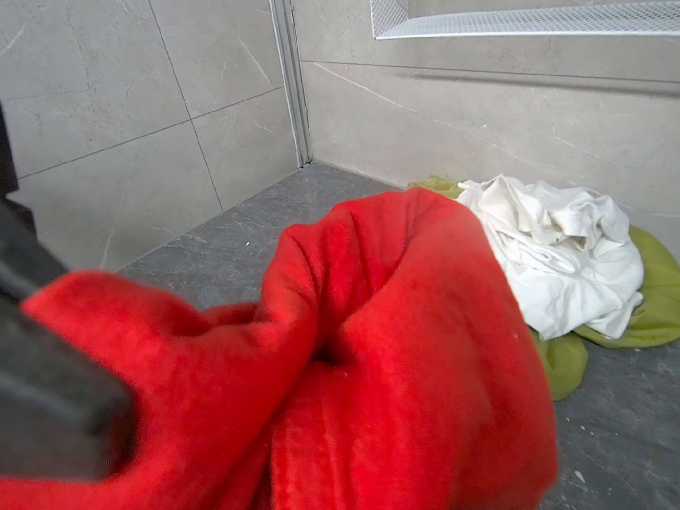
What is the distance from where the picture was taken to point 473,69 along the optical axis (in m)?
0.541

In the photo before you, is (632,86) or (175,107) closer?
(632,86)

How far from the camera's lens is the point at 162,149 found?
0.682m

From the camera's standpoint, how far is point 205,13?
650 millimetres

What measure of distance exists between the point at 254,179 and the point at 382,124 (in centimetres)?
36.7

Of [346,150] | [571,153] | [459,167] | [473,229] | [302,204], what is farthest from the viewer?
[346,150]

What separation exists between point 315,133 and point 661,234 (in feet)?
2.449

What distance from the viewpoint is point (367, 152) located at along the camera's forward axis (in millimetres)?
793

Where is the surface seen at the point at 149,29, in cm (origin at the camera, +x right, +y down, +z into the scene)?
(-35.5, -39.4, 59.3)

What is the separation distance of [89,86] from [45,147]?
0.124 metres

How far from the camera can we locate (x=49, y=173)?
564mm

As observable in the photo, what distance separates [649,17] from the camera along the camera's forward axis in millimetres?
337

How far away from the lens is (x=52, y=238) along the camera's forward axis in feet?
1.968

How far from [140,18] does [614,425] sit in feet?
2.912

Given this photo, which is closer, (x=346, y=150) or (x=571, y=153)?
(x=571, y=153)

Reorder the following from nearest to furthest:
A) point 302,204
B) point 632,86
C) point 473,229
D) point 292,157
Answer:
point 473,229 → point 632,86 → point 302,204 → point 292,157

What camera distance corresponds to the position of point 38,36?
49.6 centimetres

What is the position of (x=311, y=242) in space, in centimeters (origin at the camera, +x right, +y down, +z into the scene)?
(-1.1, -0.5, 12.4)

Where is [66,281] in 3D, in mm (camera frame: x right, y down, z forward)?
(-37, 3, 44)

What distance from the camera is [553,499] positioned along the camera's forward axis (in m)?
0.289

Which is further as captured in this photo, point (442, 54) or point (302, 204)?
point (302, 204)

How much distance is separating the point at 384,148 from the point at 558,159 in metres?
0.355

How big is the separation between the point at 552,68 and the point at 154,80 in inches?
27.48
